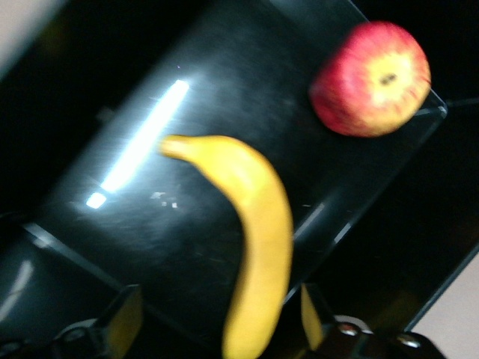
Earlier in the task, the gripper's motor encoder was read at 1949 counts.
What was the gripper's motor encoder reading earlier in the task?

1949 counts

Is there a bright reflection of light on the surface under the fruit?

Yes, a bright white streak of light is reflected on it.

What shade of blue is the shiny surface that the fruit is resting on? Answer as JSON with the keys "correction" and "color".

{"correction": "The surface is not blue.", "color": "black"}

Is the apple located at x=370, y=78 higher or lower than the gripper's aim point in the wrist camera, and by what distance?

Up: 0.122 m.

Measure the sideways offset of the banana located at x=254, y=232 from the jaws.

Right: 0.019 m.

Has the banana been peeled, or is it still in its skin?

The banana is still in its skin.

